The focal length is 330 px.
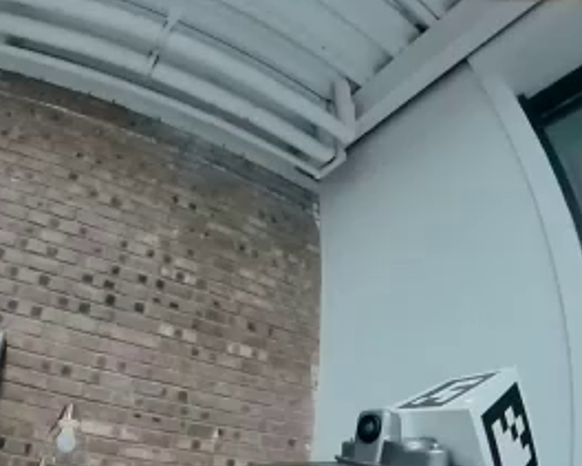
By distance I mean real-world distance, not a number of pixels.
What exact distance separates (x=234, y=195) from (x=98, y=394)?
1.152m

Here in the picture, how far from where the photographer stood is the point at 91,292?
1.028 meters

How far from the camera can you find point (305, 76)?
1.937 meters

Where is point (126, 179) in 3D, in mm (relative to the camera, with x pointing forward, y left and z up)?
(1339, 672, 257)

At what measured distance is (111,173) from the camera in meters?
1.302

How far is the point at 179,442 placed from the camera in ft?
3.326

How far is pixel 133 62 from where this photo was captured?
1.307 metres

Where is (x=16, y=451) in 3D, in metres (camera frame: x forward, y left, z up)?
(0.625, 0.794, -0.659)

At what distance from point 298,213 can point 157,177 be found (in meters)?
0.838

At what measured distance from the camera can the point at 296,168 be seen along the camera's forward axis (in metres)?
2.160

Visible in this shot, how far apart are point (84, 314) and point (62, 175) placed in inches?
23.52

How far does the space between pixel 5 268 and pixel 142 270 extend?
524mm

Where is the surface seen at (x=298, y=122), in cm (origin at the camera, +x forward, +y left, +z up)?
(191.3, -6.0, 58.8)

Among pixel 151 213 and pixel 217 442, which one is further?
pixel 151 213

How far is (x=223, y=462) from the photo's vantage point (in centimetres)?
110.0

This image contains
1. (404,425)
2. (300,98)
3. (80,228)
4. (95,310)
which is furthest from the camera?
(300,98)

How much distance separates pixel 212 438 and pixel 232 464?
149 millimetres

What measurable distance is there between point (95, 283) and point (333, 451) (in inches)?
49.68

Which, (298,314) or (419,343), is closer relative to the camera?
(419,343)

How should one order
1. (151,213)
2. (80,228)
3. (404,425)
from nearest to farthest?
(404,425) < (80,228) < (151,213)

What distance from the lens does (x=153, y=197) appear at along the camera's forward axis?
1.387 meters

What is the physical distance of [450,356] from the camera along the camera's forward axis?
4.238 feet

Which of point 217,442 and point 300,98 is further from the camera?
point 300,98
